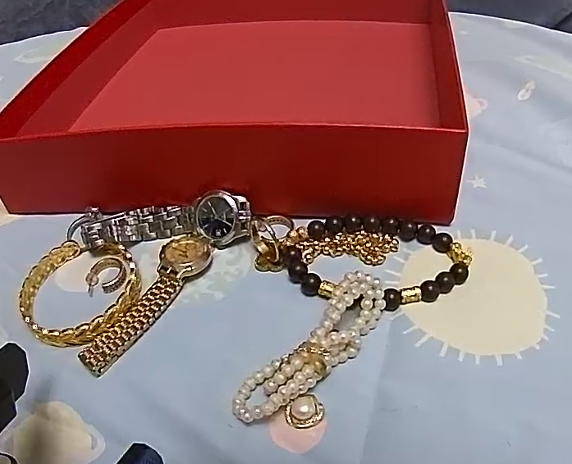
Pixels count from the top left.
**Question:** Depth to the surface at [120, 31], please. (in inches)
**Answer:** about 14.2 in

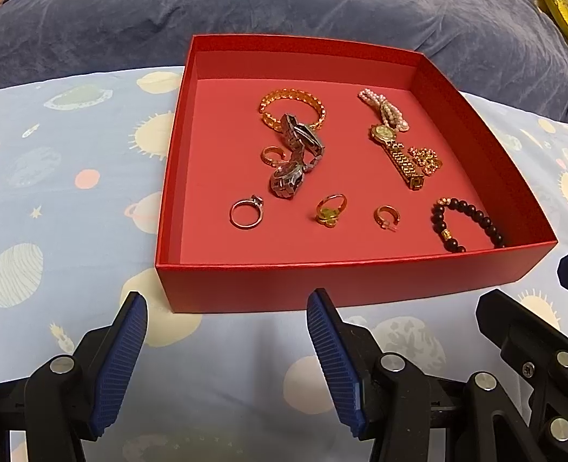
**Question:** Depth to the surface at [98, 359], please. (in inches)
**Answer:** about 2.8 in

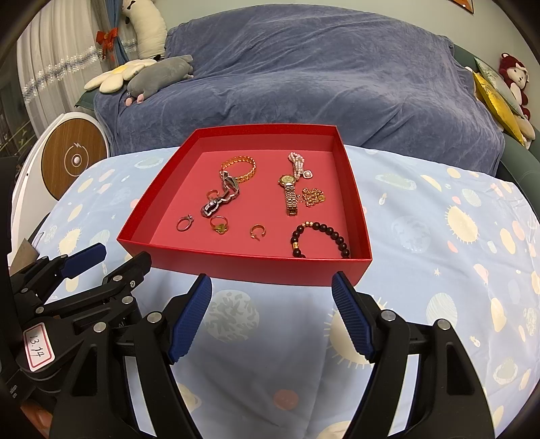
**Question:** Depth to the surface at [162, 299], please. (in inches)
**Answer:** about 7.1 in

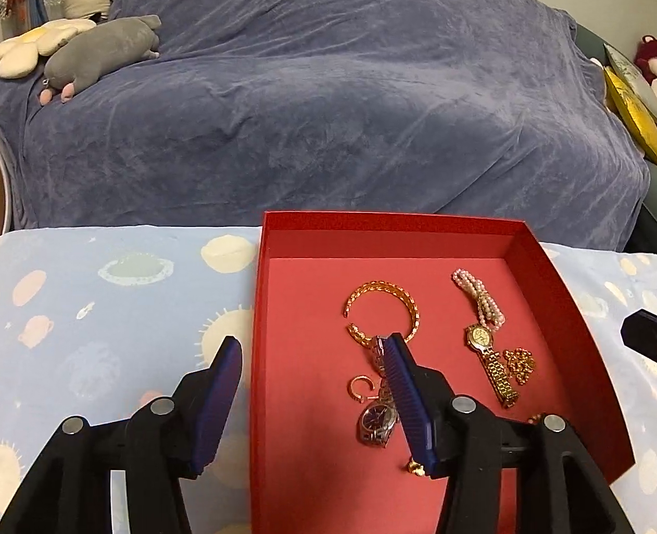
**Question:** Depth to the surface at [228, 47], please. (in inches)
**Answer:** about 32.2 in

